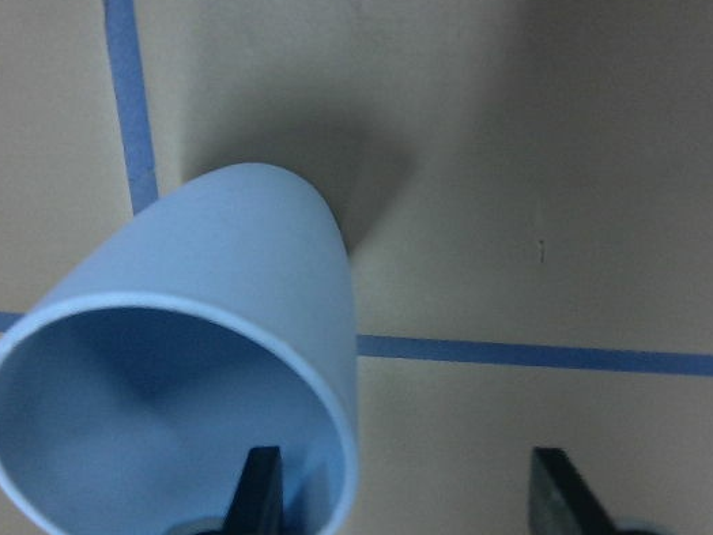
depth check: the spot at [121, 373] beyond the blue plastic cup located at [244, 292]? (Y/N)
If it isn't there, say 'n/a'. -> Y
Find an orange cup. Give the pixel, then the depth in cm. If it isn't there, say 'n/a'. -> n/a
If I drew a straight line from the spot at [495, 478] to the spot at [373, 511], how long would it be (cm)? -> roughly 5.8 cm
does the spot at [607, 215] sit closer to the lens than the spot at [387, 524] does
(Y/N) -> Y
